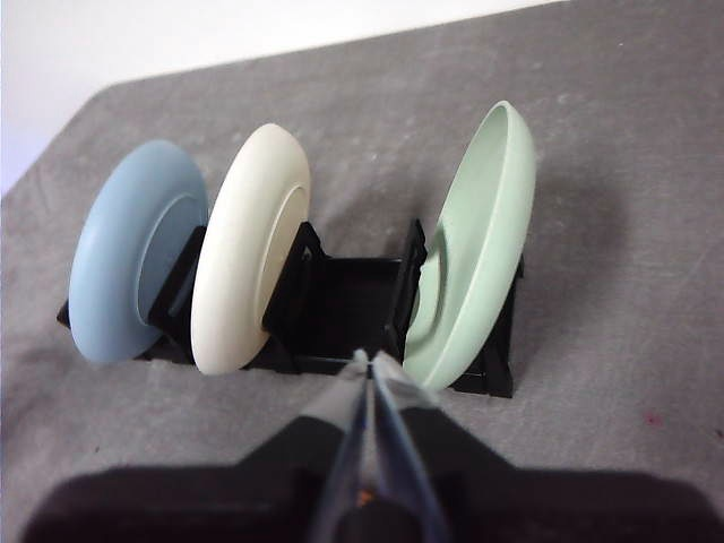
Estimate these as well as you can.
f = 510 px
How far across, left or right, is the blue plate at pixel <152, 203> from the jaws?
For the blue plate at pixel <152, 203>: 16.6 cm to the left.

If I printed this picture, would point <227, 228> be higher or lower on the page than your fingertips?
In the picture, point <227, 228> appears higher than the fingertips.

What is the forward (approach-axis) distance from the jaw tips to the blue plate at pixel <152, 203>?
Estimated 27.7 cm.

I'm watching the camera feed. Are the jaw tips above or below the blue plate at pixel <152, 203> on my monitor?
The jaw tips appear below the blue plate at pixel <152, 203> in the picture.

